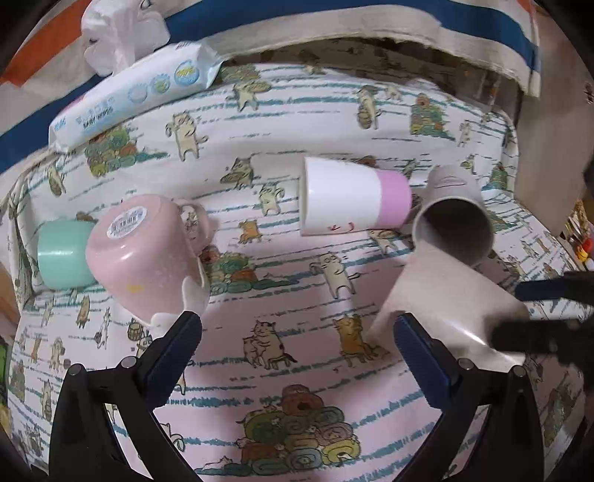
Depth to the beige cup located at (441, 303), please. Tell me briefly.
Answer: Approximately 10.2 cm.
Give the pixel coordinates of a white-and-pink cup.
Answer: (353, 202)
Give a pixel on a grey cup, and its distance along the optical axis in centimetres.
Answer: (452, 222), 24.1 cm
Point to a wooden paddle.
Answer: I can't see the wooden paddle here.
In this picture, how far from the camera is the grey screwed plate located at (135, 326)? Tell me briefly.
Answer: There isn't a grey screwed plate in this view.
